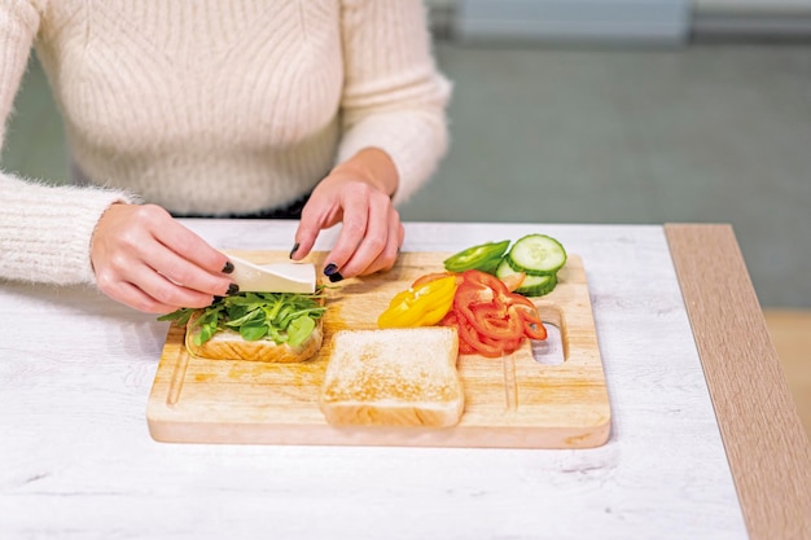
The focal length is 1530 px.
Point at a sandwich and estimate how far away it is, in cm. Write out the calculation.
Pixel: (254, 326)
Edges: (158, 319), (321, 325)
Span in the image = sqrt((321 - 158)^2 + (325 - 319)^2) = 163 px
True span: about 13.3 cm
Distance from the camera = focal length * true span / span in the image = 1530 * 13.3 / 163 = 124.8 cm
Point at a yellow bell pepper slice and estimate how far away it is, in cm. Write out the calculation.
Pixel: (420, 304)
Edges: (377, 324), (455, 288)
Span in the image = sqrt((455 - 377)^2 + (324 - 288)^2) = 86 px
True span: about 7.2 cm
Distance from the camera = focal length * true span / span in the image = 1530 * 7.2 / 86 = 128.1 cm
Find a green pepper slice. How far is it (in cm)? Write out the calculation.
Pixel: (477, 258)
Edges: (445, 267), (508, 246)
Span in the image = sqrt((508 - 445)^2 + (267 - 246)^2) = 66 px
True span: about 5.9 cm
Distance from the camera = focal length * true span / span in the image = 1530 * 5.9 / 66 = 136.8 cm
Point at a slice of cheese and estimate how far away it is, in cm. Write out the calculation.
Pixel: (274, 276)
Edges: (231, 273), (315, 280)
Span in the image = sqrt((315 - 231)^2 + (280 - 273)^2) = 84 px
True span: about 6.9 cm
Distance from the camera = focal length * true span / span in the image = 1530 * 6.9 / 84 = 125.7 cm
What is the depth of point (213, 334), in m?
1.24
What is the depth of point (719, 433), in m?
1.21
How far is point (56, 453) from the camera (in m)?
1.18
